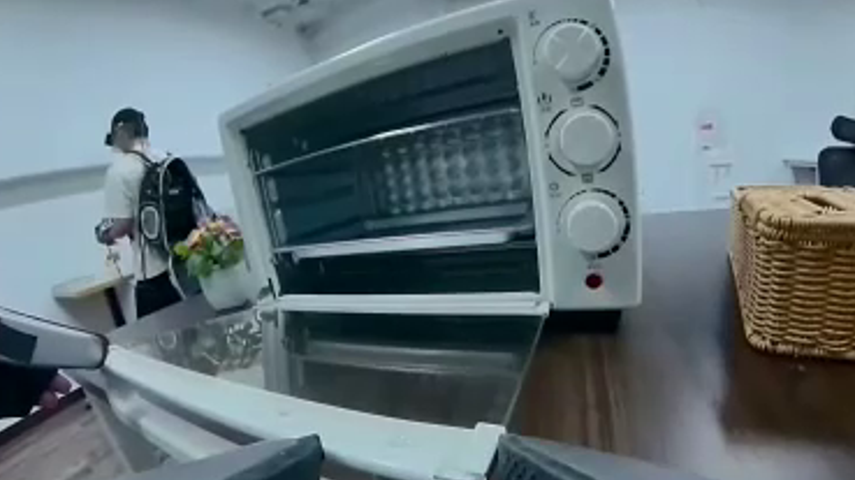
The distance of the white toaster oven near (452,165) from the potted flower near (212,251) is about 0.39 meters.
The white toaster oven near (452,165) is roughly 0.25 meters across.
